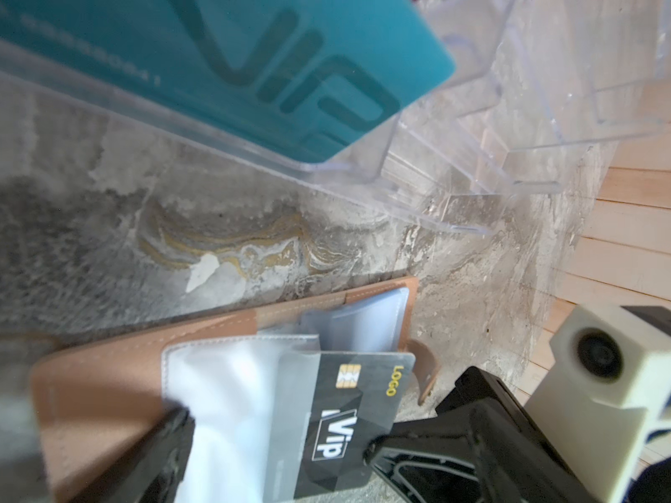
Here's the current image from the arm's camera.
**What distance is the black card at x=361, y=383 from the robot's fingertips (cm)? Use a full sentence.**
The black card at x=361, y=383 lies roughly 3.1 centimetres from the fingertips.

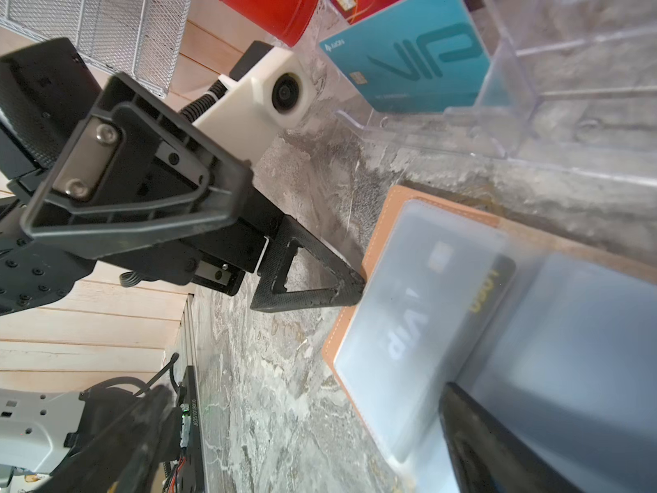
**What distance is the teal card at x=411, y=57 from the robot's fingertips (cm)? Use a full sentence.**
The teal card at x=411, y=57 lies roughly 13.0 centimetres from the fingertips.

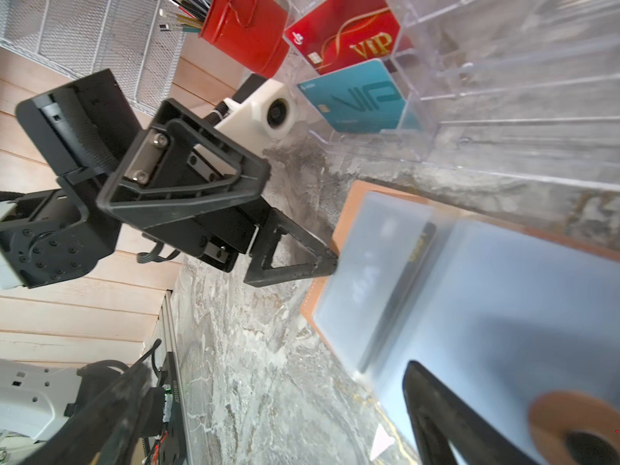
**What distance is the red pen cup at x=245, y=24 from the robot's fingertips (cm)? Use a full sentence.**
The red pen cup at x=245, y=24 lies roughly 42.2 centimetres from the fingertips.

